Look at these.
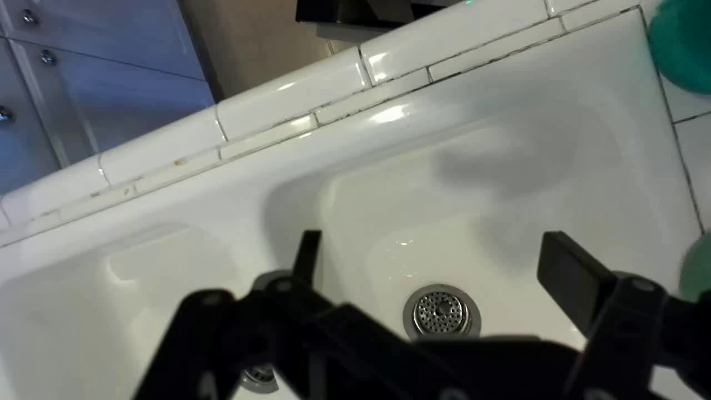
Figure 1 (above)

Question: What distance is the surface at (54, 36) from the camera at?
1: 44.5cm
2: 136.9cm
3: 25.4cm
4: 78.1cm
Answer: 4

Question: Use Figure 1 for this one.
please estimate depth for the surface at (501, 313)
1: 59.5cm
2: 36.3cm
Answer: 1

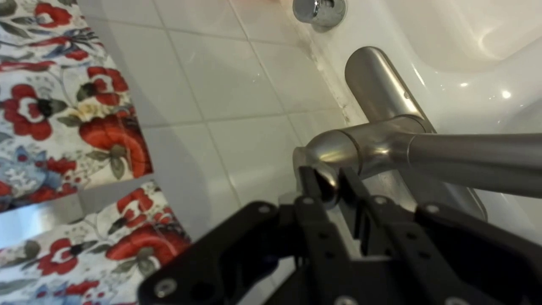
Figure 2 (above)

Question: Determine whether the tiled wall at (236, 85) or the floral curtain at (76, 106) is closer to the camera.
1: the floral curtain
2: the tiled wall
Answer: 1

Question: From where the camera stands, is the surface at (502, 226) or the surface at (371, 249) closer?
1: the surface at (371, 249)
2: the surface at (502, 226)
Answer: 1

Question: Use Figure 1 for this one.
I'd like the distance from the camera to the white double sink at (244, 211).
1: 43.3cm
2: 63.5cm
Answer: 1

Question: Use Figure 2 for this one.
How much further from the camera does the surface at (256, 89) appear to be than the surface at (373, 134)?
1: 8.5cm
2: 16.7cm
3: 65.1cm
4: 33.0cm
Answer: 1

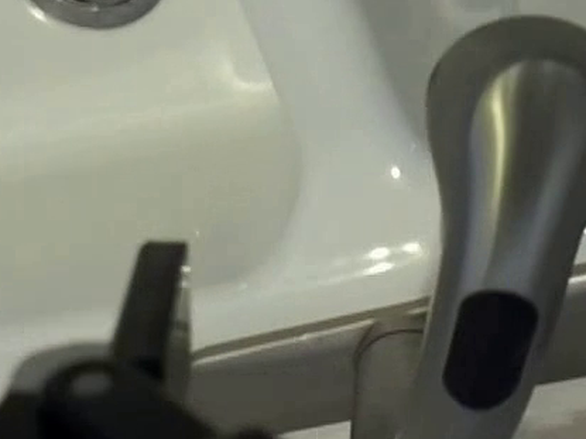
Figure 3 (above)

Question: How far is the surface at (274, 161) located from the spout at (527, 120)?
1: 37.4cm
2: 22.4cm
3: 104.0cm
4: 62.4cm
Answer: 1

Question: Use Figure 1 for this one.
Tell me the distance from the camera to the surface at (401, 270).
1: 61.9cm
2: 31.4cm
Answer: 1

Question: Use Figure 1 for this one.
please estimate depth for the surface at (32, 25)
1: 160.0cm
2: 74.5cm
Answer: 2

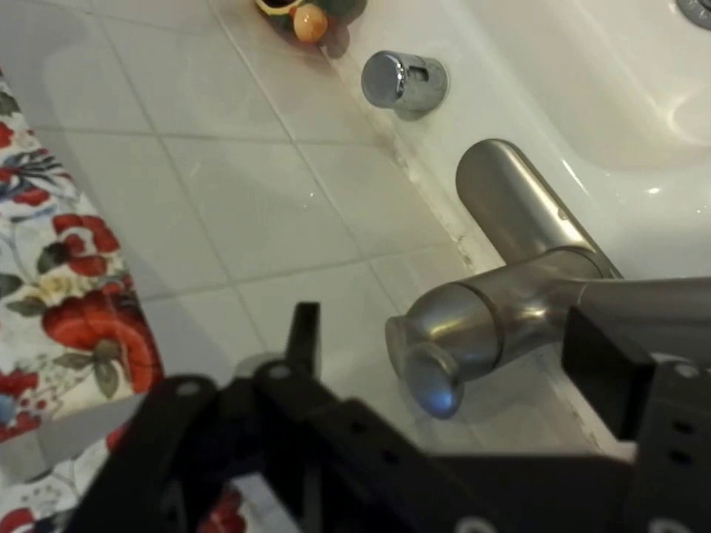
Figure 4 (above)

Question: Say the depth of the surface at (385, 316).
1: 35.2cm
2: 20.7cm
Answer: 1

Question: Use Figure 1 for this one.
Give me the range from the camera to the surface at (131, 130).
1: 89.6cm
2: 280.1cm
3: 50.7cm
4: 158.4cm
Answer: 1

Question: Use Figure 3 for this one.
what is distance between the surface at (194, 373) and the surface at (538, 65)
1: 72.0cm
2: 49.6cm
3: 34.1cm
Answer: 3

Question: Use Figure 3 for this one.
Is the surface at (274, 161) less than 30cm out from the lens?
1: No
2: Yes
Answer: 1

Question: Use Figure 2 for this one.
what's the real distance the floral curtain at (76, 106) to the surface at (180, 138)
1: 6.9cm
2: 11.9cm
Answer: 2

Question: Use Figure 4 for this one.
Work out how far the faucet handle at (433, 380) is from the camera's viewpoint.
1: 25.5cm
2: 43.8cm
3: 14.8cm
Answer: 1

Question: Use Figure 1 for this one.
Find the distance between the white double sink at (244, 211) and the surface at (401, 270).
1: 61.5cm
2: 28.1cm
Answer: 2

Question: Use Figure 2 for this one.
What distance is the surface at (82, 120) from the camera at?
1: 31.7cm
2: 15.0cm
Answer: 2

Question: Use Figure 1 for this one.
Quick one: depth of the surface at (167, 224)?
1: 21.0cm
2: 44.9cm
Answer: 2

